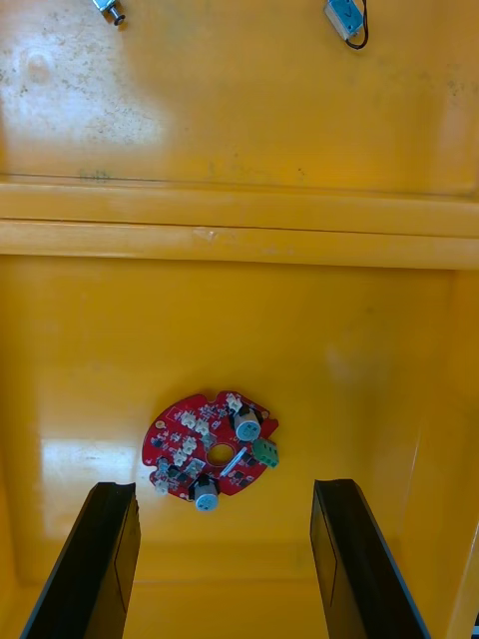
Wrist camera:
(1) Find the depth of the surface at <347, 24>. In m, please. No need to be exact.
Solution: 0.20 m
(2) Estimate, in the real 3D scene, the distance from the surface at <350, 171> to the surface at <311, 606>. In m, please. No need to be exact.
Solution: 0.33 m
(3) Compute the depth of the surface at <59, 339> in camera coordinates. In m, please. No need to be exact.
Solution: 0.25 m
